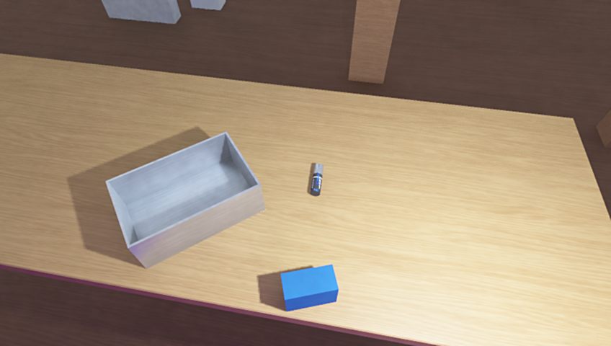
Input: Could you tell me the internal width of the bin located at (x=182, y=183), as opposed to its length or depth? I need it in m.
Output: 0.134
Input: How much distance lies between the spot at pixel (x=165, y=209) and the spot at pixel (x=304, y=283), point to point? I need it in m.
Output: 0.302
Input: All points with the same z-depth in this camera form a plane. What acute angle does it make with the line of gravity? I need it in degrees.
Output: 53
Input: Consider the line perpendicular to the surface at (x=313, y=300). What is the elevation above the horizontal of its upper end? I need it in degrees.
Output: 0
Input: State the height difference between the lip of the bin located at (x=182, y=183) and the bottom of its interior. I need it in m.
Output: 0.074
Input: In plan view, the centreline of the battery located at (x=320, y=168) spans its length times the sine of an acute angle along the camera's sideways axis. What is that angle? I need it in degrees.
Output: 8
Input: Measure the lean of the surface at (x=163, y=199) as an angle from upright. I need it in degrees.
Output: 90
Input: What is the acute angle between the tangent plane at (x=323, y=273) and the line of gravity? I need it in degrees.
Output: 90
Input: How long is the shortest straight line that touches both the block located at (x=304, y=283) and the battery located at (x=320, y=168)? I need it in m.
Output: 0.156
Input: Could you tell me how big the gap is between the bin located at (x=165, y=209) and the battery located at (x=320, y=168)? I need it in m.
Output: 0.087
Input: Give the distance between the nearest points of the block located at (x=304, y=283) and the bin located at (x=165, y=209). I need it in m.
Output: 0.142
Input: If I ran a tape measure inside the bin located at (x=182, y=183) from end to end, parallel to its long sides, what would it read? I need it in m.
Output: 0.211
